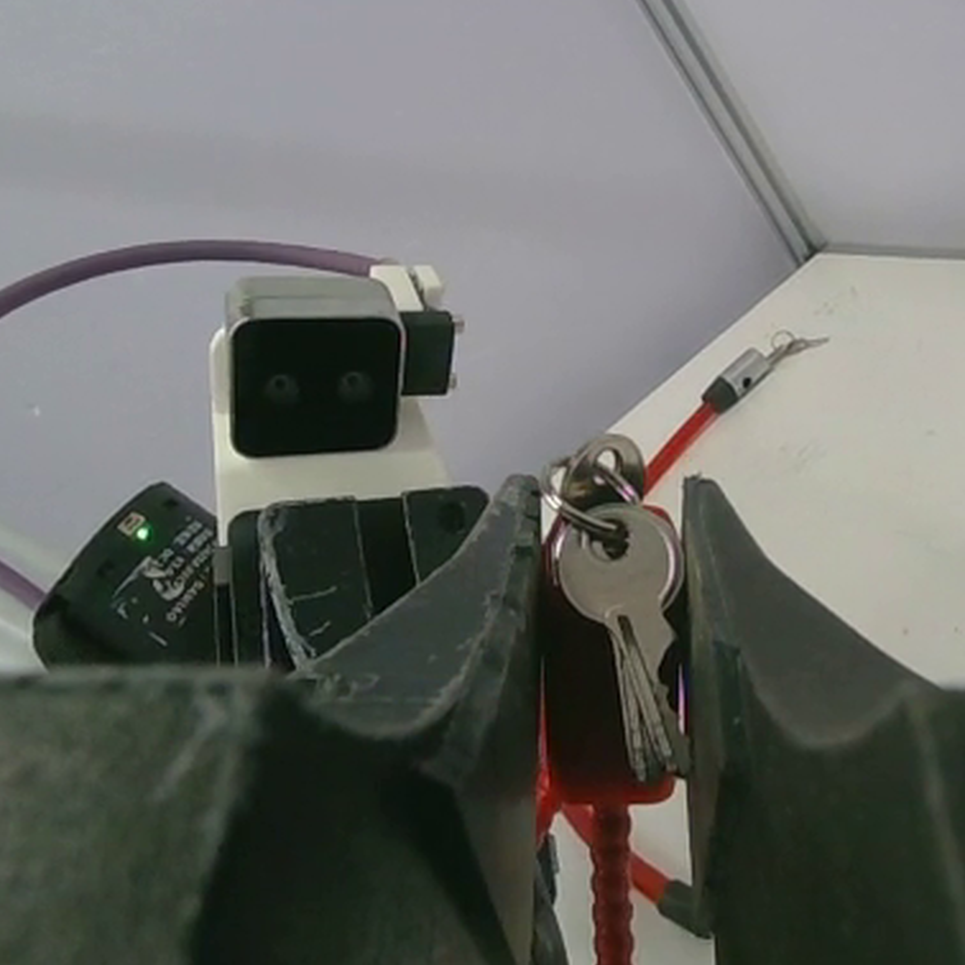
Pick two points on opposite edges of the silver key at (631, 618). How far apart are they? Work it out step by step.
True size ~ 3.2 cm
Edges: (607, 506), (663, 768)
Size in pixels = sqrt((663 - 607)**2 + (768 - 506)**2) = 268 px
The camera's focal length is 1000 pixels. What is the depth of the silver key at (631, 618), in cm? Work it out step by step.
Depth = focal length * true size / size in pixels = 1000 * 3.2 / 268 = 11.9 cm
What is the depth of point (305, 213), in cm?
86.1
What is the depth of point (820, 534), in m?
0.605
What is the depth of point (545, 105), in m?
0.930
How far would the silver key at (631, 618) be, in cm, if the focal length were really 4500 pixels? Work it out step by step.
Depth = focal length * true size / size in pixels = 4500 * 3.2 / 268 = 53.7 cm
